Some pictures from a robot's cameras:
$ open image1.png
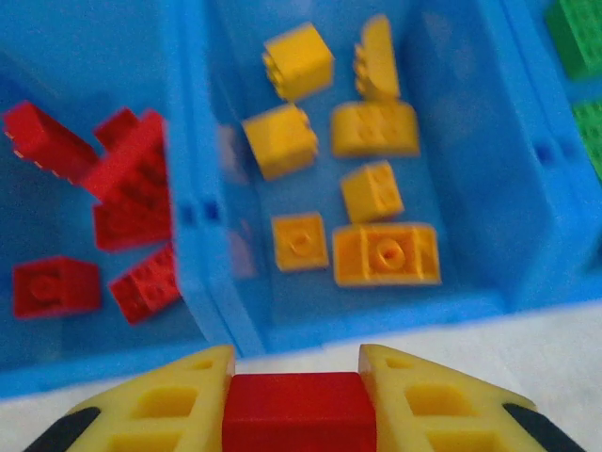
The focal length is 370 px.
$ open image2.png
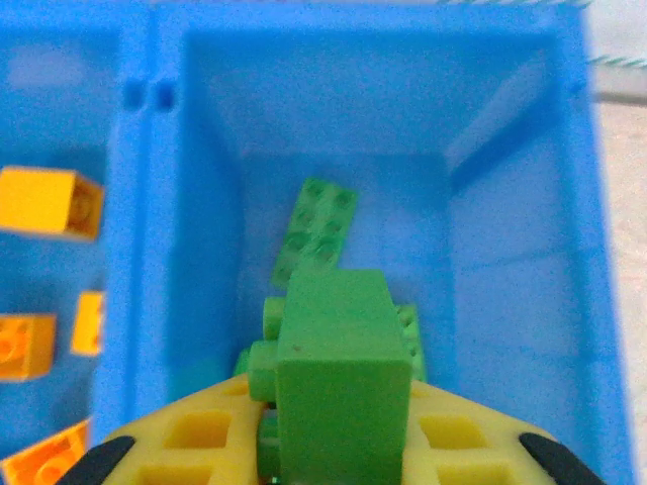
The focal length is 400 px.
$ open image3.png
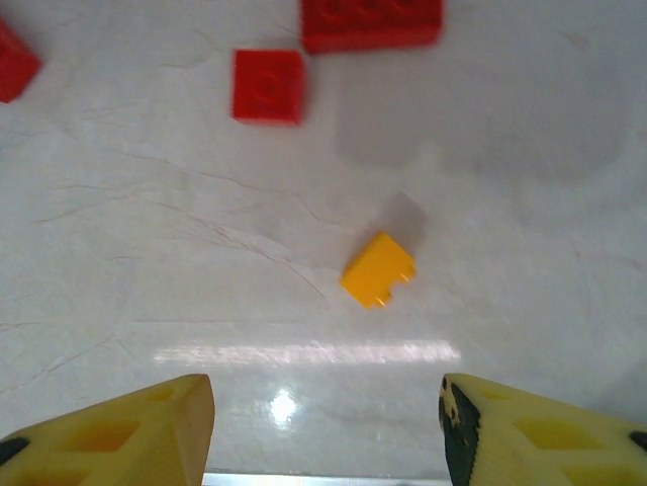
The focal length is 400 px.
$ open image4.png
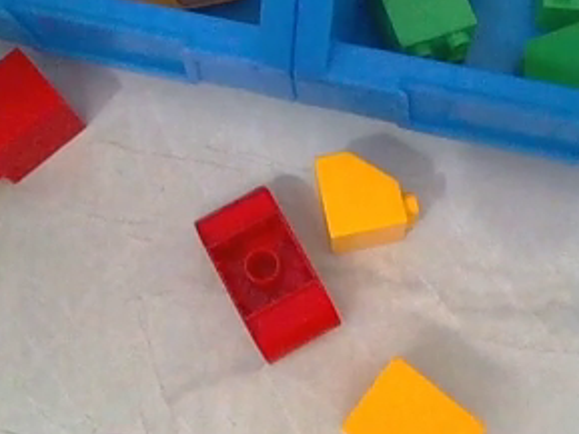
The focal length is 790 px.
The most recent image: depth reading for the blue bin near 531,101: 267 mm.
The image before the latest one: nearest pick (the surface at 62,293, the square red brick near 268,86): The square red brick near 268,86.
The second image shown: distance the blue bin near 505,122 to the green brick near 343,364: 159 mm.
